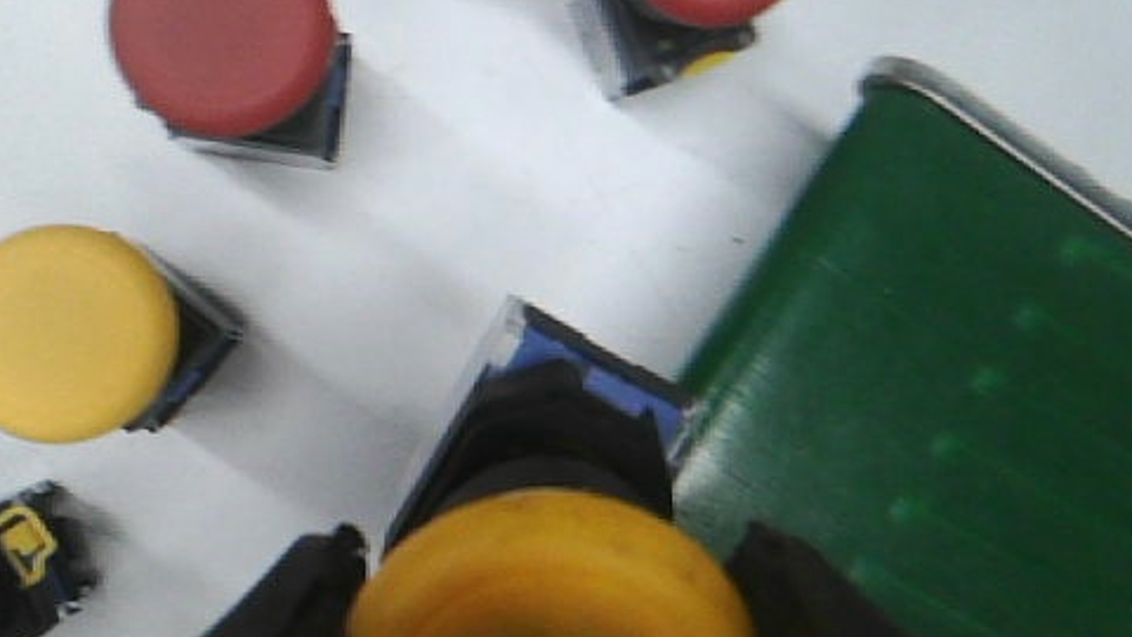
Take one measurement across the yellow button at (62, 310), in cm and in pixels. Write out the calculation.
Actual span ≈ 3.6 cm
Endpoints: (62, 227), (62, 440)
Span in the image = 440 − 227 = 213 px
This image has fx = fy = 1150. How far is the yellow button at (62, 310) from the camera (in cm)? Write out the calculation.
Depth = focal length × actual span ÷ span in the image = 1150 × 3.6 ÷ 213 = 19.4 cm
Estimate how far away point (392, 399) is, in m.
0.28
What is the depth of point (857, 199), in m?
0.22
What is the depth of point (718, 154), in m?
0.29
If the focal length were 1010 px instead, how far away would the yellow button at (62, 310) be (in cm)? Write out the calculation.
Depth = focal length × actual span ÷ span in the image = 1010 × 3.6 ÷ 213 = 17.1 cm
